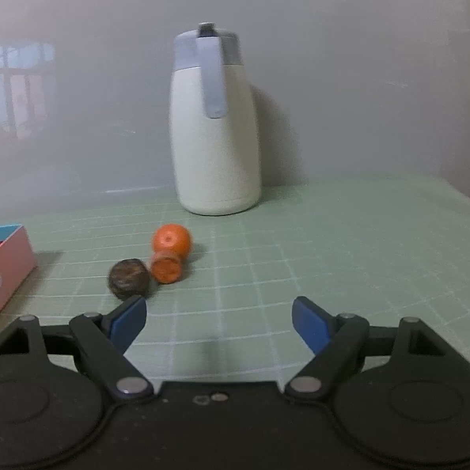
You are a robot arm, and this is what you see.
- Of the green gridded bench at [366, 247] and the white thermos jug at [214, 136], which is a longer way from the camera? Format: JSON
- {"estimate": "white thermos jug"}
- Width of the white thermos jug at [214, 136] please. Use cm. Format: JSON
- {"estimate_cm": 12}
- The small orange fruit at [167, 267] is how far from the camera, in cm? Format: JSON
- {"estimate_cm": 26}
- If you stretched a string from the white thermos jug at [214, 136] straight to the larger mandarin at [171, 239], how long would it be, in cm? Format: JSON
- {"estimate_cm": 15}
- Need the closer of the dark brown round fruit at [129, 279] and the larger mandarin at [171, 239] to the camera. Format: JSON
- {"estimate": "dark brown round fruit"}
